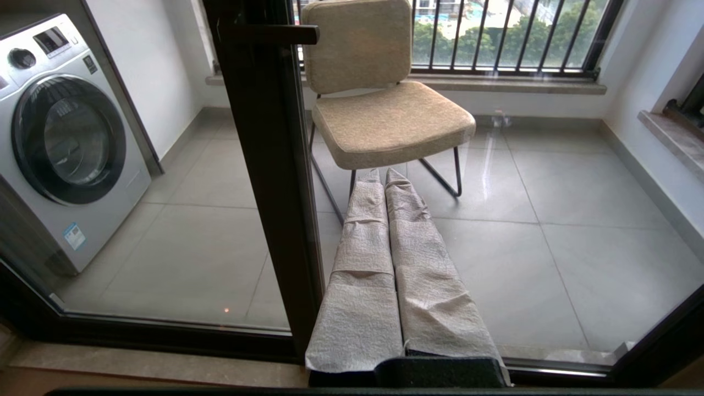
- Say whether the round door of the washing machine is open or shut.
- The washing machine's round door is shut.
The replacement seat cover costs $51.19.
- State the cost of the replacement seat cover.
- The replacement seat cover costs $51.19.
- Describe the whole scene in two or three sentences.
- The view looks through a dark-framed glass door onto a balcony with large grey floor tiles. A beige upholstered chair stands near a window with dark vertical railings, and a silver front-loading washing machine is on the left. Two long jaws wrapped in pale, textured material reach forward from the bottom of the photo.
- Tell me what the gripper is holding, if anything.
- The gripper doesn't appear to be holding anything.
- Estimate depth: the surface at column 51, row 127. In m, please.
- 1.21 m
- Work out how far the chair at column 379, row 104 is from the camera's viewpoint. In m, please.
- 1.61 m
